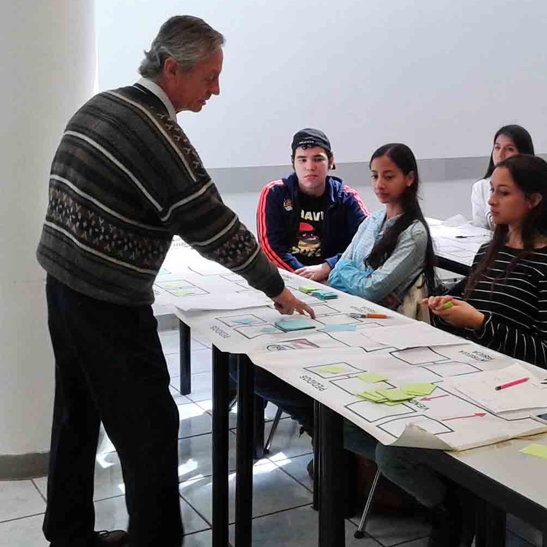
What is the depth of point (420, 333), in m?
2.518
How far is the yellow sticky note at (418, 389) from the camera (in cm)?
203.5
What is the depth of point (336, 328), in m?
2.623
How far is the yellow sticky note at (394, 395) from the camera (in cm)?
198.5
